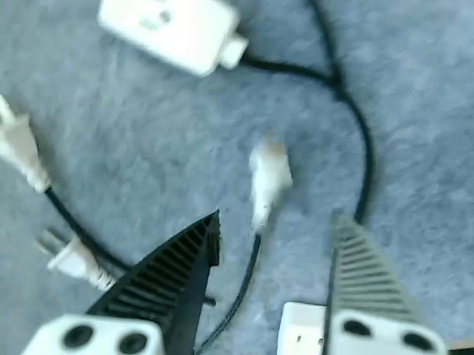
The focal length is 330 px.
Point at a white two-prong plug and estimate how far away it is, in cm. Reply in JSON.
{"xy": [268, 178], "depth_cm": 17.9}
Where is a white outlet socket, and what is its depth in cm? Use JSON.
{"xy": [171, 25], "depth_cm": 15.0}
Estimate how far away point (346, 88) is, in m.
0.163
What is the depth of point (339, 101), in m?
0.165
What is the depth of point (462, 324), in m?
0.198
